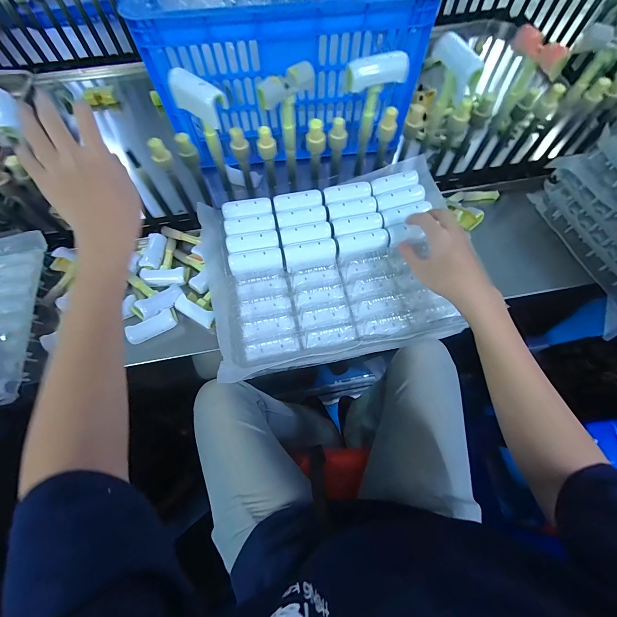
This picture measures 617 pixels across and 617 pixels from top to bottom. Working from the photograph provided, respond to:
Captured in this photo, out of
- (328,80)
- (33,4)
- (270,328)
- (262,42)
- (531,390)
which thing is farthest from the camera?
(33,4)

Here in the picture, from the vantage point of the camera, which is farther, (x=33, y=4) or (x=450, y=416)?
(x=33, y=4)

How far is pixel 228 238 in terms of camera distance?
452 millimetres

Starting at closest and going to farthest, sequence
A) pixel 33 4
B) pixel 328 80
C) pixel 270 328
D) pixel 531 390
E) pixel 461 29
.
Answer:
pixel 531 390
pixel 270 328
pixel 328 80
pixel 33 4
pixel 461 29

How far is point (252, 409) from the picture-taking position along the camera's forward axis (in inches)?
24.56

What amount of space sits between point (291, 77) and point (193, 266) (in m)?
0.331

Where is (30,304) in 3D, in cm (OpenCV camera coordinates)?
(-46.3, -0.7, 50.3)

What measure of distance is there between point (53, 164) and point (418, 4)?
548mm

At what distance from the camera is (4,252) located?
0.509 m

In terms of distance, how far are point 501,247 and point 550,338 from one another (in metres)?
0.882

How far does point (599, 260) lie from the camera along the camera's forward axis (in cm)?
53.2

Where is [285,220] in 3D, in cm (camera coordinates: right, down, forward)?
(-3.5, -13.5, 46.6)

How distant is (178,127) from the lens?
22.97 inches

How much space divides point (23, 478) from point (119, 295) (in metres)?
0.173

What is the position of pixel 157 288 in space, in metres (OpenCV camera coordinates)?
(-0.266, -0.035, 0.531)

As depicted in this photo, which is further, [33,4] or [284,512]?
[33,4]

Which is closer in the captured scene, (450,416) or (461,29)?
(450,416)

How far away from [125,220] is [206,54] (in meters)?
0.342

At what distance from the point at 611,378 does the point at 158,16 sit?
1137mm

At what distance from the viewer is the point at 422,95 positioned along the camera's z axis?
72.0cm

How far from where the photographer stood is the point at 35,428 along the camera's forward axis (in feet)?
0.820

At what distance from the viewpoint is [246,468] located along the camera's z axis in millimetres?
534

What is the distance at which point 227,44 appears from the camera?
478 millimetres
